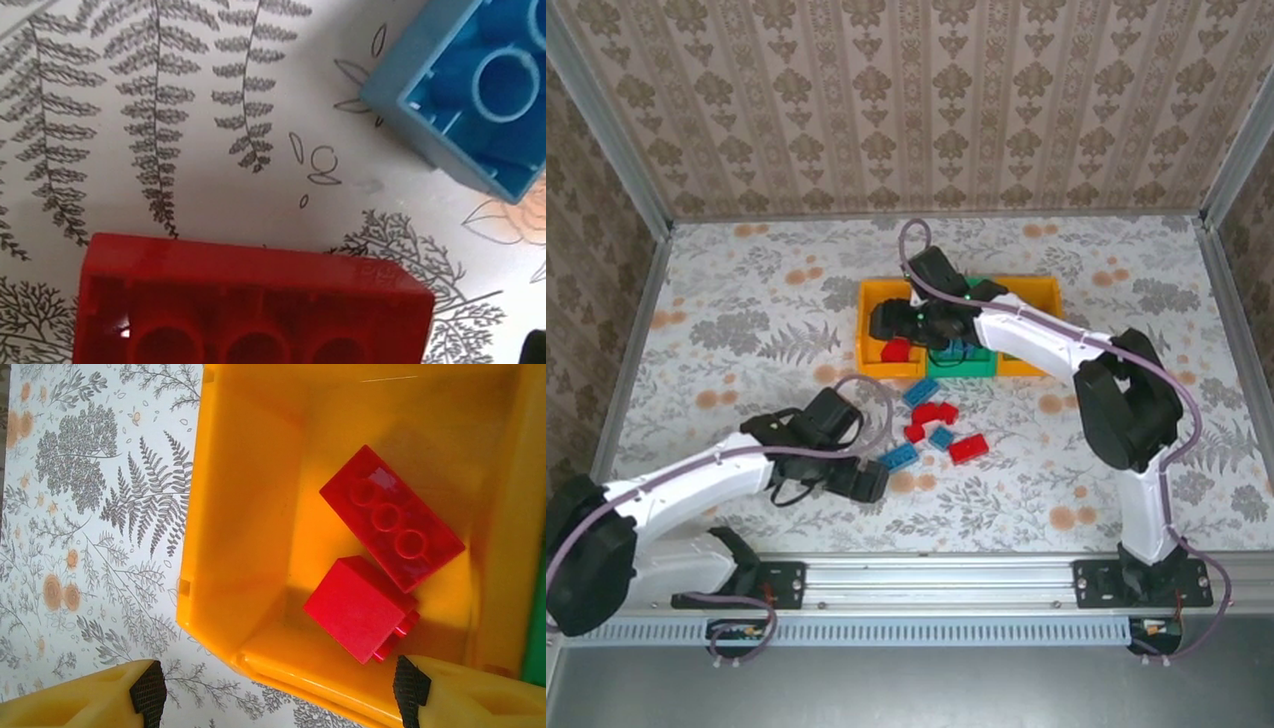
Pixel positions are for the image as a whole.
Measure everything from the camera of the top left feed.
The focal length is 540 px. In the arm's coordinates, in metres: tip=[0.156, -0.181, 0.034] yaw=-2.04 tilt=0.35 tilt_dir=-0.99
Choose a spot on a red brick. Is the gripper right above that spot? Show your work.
Red brick: pixel (248, 361)
Where the gripper would land: (250, 346)
Error right in the picture ≈ 0.000 m
Error up in the picture ≈ -0.004 m
Picture right, in the arm's axes = (cos(yaw), sin(yaw)) = (cos(-2.04), sin(-2.04)) = (-0.452, -0.892)
Picture up, in the arm's axes = (-sin(yaw), cos(yaw)) = (0.892, -0.452)
Move = error right × picture right + error up × picture up = 0.000 × (-0.452, -0.892) + (-0.004) × (0.892, -0.452) = (-0.004, 0.002) m
Target = tip + move = (0.156, -0.181) + (-0.004, 0.002) = (0.152, -0.179) m
Length of the move = √((-0.004)² + 0.002²) = 0.004 m
Lined up (within 0.02 m)? 0.004 < 0.02, so yes
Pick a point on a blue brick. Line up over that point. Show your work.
Blue brick: pixel (532, 35)
Where the gripper would land: (250, 346)
Error right in the picture ≈ 0.052 m
Error up in the picture ≈ 0.055 m
Picture right, in the arm's axes = (cos(yaw), sin(yaw)) = (cos(-2.04), sin(-2.04)) = (-0.452, -0.892)
Picture up, in the arm's axes = (-sin(yaw), cos(yaw)) = (0.892, -0.452)
Move = error right × picture right + error up × picture up = 0.052 × (-0.452, -0.892) + 0.055 × (0.892, -0.452) = (0.026, -0.071) m
Target = tip + move = (0.156, -0.181) + (0.026, -0.071) = (0.182, -0.252) m
Length of the move = √(0.026² + (-0.071)²) = 0.076 m
Already lined up (within 0.02 m)? 0.076 ≥ 0.02, so no
